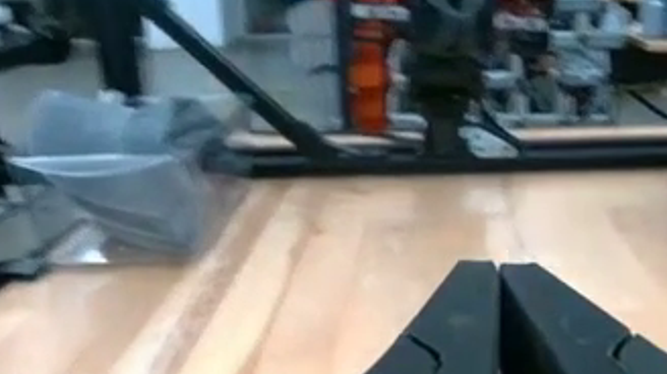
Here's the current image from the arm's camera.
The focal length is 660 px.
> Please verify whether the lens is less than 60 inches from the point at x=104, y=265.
yes
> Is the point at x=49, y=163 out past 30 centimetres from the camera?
yes
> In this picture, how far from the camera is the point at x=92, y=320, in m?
0.506
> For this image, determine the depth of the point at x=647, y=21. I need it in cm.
198.6
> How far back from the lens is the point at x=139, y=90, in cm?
76.0
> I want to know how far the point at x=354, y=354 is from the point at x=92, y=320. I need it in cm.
20.0
